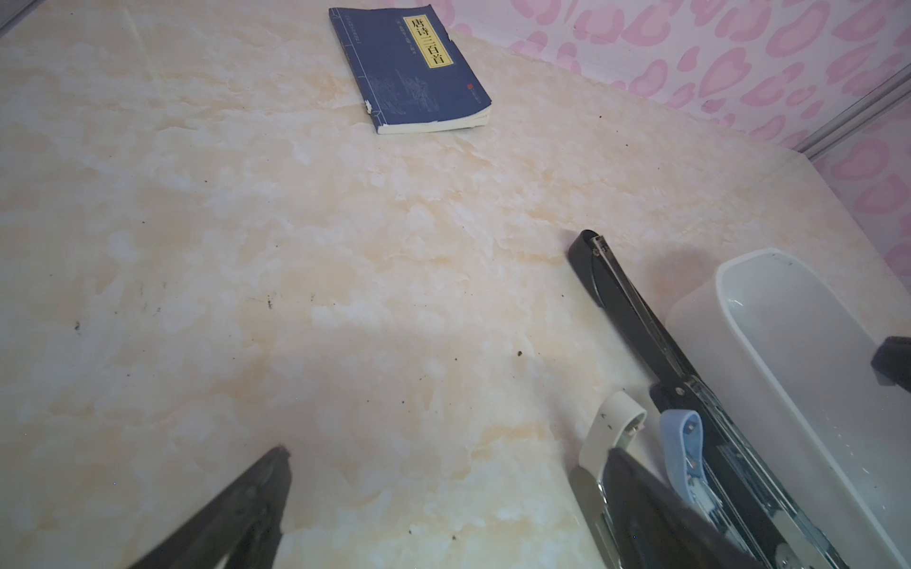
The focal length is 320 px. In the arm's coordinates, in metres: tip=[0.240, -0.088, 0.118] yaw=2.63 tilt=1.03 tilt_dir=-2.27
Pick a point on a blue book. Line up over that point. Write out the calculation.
Blue book: pixel (422, 91)
Where the gripper would land: (384, 477)
Gap right in the image: about 0.010 m
Gap up in the image: about 0.337 m
Image right, in the arm's axes = (cos(yaw), sin(yaw)) = (cos(2.63), sin(2.63)) = (-0.872, 0.490)
Image up, in the arm's axes = (-sin(yaw), cos(yaw)) = (-0.490, -0.872)
Move = gap right * image right + gap up * image up = 0.010 * (-0.872, 0.490) + 0.337 * (-0.490, -0.872) = (-0.174, -0.289) m
Goal = tip + move = (0.240, -0.088) + (-0.174, -0.289) = (0.066, -0.377) m
Length of the move = sqrt((-0.174)^2 + (-0.289)^2) = 0.337 m
Lined up before the move (within 0.02 m)? 0.337 >= 0.02, so no
